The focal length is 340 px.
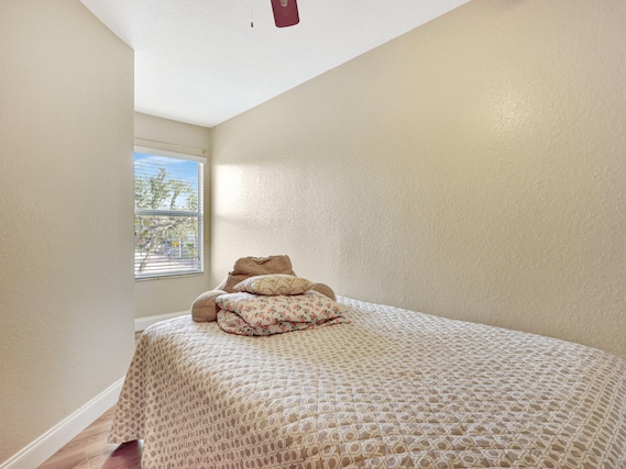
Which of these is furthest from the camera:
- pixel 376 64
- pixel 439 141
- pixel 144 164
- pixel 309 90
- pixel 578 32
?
pixel 144 164

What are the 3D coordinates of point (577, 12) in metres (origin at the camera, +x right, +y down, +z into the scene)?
(1.16, -0.97, 1.42)

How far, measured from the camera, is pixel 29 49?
1638 mm

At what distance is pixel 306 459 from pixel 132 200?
2278 mm

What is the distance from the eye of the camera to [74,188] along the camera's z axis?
6.36ft

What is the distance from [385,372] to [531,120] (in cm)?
136

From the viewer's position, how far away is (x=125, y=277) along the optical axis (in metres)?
2.43

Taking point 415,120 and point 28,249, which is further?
point 415,120

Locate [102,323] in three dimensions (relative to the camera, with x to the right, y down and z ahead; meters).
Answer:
(-1.34, 0.57, 2.20)

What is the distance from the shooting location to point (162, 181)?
391cm

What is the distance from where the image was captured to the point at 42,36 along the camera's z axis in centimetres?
171

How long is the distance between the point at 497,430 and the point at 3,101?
220 cm

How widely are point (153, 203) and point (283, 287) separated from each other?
2.65m

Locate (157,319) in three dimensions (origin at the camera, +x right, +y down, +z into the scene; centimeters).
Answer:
(-174, 95, 385)

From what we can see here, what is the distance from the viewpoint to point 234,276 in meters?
2.10

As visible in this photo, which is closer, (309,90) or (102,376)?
(102,376)

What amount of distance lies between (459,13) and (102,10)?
2.05 m

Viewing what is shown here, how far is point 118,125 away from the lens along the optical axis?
2.32 meters

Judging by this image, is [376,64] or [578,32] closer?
[578,32]

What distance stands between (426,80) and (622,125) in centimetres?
102

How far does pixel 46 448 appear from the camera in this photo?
171 centimetres

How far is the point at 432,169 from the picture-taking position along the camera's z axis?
1.97 m

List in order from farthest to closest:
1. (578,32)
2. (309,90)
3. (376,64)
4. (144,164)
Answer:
(144,164), (309,90), (376,64), (578,32)
